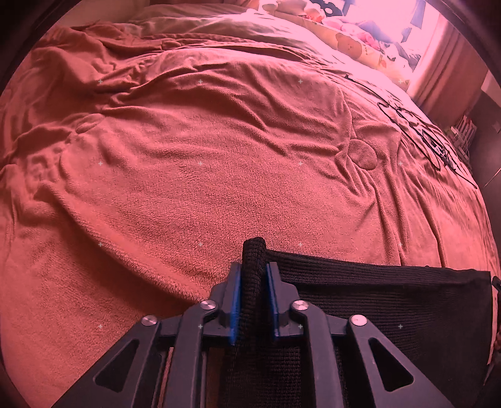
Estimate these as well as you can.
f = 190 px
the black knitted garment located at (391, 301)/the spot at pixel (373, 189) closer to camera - The black knitted garment located at (391, 301).
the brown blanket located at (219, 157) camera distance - 173mm.
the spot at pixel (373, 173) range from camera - 212mm.
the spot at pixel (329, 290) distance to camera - 114mm.
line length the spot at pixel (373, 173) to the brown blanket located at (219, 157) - 194mm.
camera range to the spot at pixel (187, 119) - 199mm.
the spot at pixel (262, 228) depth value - 142mm.
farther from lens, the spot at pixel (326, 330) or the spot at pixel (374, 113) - The spot at pixel (374, 113).
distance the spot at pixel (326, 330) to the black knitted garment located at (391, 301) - 100mm.
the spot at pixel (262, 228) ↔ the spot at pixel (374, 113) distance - 326mm.
